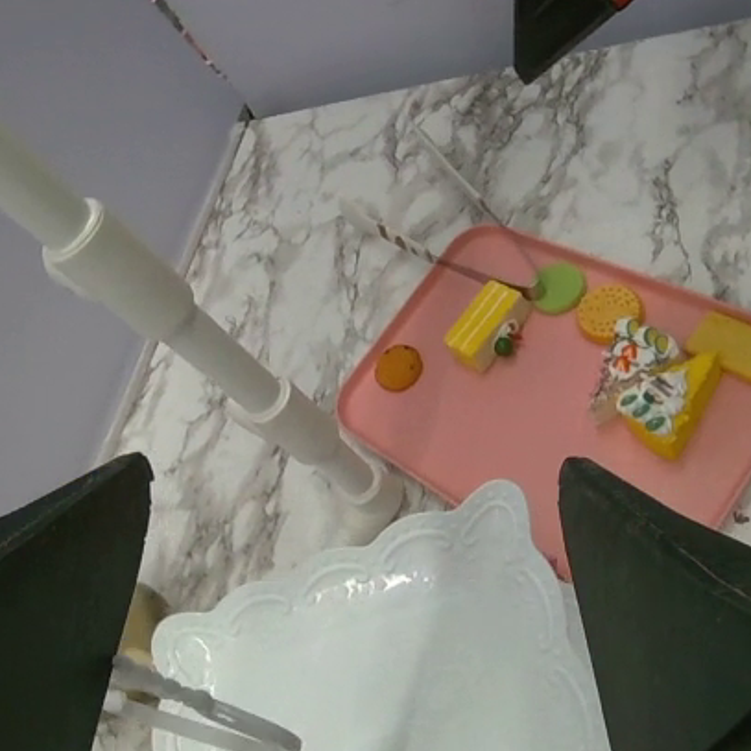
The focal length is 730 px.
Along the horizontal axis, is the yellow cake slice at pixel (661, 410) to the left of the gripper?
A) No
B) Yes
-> A) No
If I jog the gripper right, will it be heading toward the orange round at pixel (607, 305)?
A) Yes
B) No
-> A) Yes
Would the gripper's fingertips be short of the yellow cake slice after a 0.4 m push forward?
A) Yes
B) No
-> B) No
